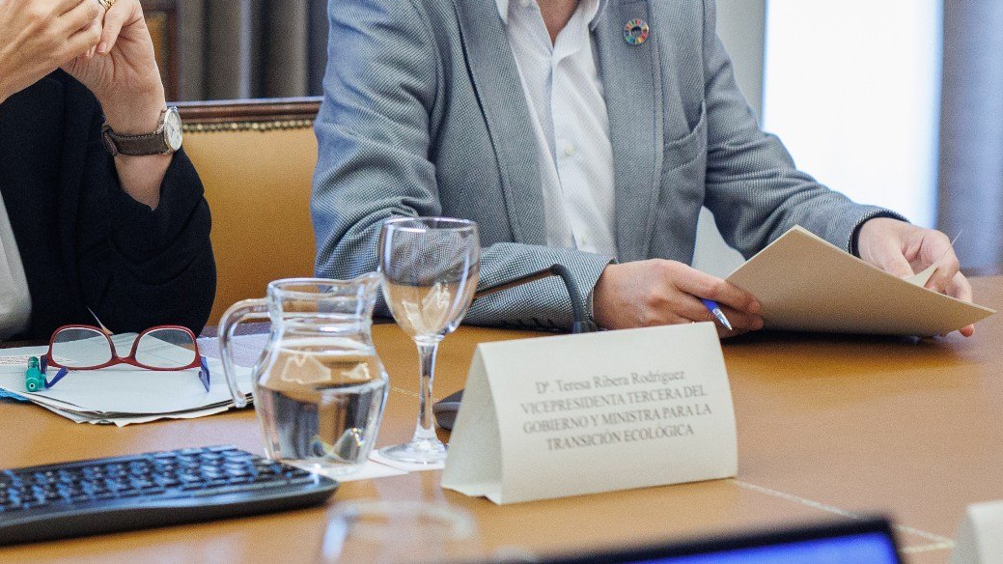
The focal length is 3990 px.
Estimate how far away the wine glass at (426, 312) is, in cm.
283.7
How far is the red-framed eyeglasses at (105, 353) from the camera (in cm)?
303.9
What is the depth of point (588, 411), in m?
2.758
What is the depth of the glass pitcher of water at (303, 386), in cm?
276.8
